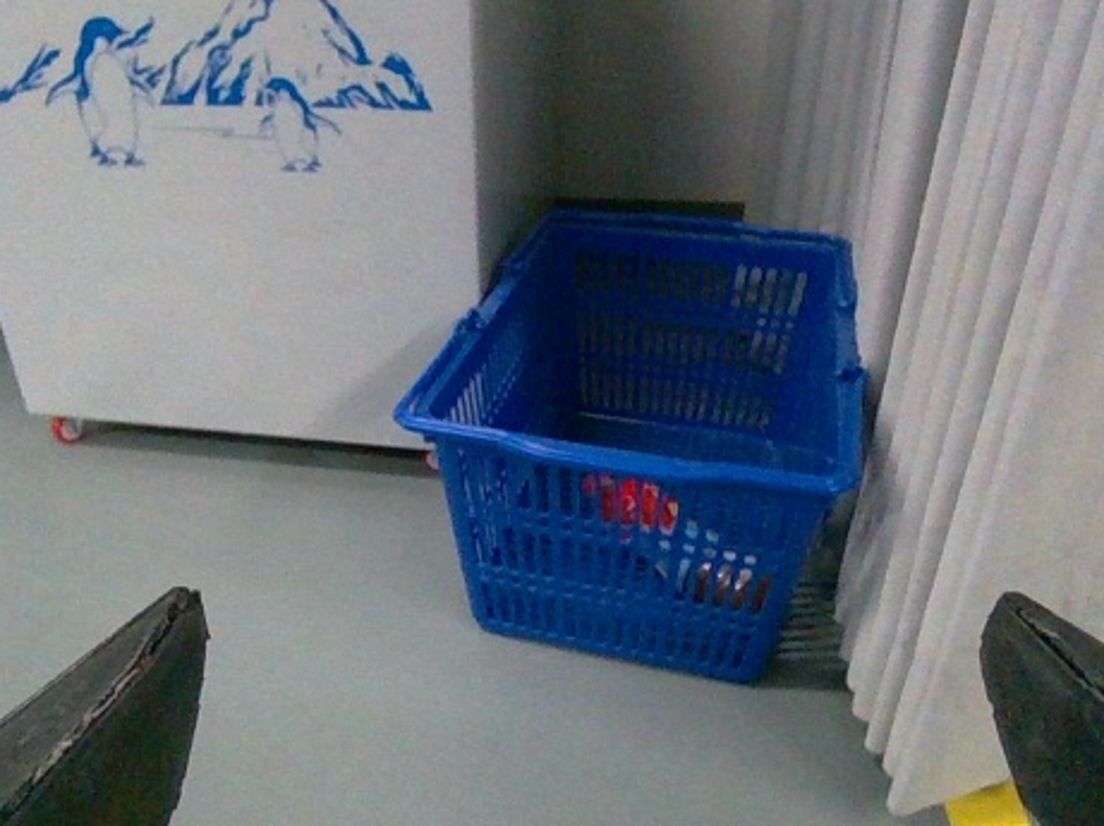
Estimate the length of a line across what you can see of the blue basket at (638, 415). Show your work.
Real size ≈ 33.5 cm
Edges: (399, 407), (859, 469)
Size in the image = sqrt((859 - 399)^2 + (469 - 407)^2) = 464 px
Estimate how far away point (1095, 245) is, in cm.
43.8
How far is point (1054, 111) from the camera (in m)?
0.46
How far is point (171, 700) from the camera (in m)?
0.09
